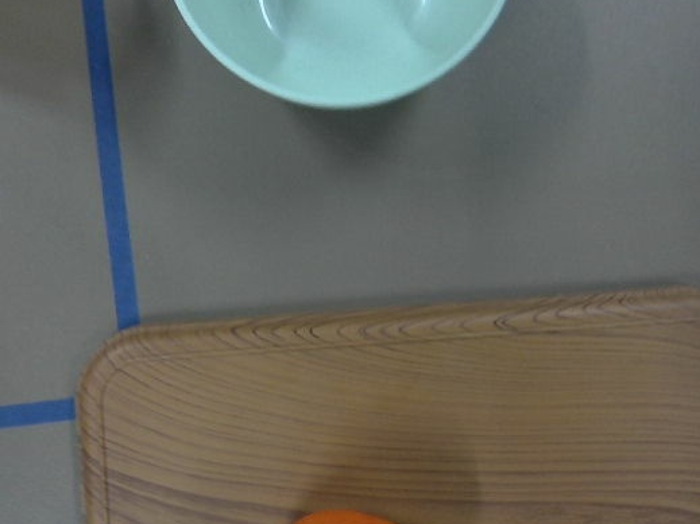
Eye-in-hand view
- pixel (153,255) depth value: 28 cm
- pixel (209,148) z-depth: 28 cm
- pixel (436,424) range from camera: 27 cm
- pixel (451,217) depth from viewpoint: 29 cm
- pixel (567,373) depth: 27 cm
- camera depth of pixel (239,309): 28 cm
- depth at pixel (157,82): 28 cm
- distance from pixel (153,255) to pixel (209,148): 5 cm
